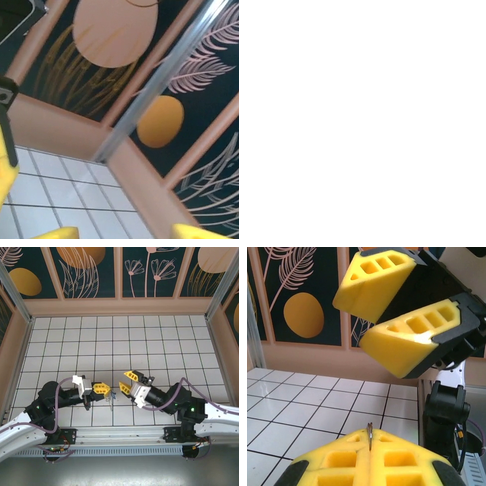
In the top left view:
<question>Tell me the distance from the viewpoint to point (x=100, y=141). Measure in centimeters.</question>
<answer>Around 100.7 cm.</answer>
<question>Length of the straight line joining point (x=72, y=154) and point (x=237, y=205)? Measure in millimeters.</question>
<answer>That's roughly 534 mm.</answer>
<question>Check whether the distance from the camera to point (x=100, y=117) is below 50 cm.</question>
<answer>No.</answer>
